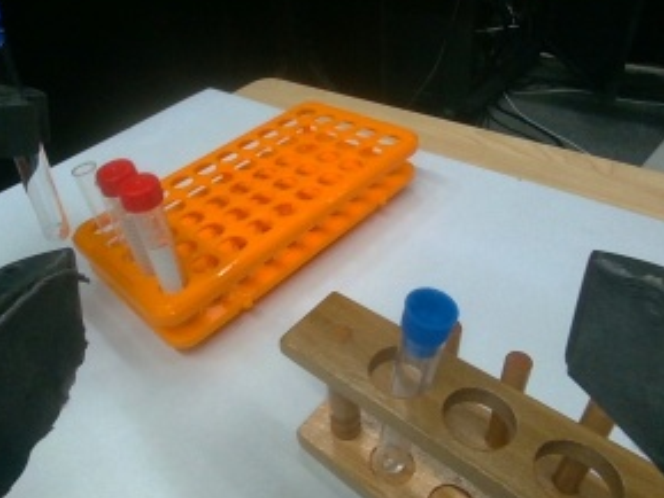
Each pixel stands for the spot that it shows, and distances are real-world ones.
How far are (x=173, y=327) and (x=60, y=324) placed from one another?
220 mm

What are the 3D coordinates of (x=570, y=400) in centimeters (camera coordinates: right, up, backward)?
(11.9, -7.6, -26.8)

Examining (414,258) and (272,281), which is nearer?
(272,281)

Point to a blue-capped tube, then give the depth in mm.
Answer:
[423,320], 156 mm

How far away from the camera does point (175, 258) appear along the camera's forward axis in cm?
26.3

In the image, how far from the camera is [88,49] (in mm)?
1059

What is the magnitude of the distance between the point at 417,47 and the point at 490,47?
14.67 inches

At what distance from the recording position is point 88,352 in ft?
1.01

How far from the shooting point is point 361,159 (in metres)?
0.37

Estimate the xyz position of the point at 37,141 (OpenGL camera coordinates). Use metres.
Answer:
(-0.126, 0.046, -0.199)

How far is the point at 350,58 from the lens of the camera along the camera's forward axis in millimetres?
1596

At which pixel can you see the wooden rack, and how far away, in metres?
[488,423], 0.178 metres

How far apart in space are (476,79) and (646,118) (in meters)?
0.55

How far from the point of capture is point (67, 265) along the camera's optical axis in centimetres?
7.7

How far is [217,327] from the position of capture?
29.8 cm

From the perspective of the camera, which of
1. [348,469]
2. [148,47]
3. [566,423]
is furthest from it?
[148,47]

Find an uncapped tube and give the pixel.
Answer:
[88, 191]

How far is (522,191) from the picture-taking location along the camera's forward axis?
1.329 ft

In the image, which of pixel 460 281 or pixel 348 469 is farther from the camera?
pixel 460 281

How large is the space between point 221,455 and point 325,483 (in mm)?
54
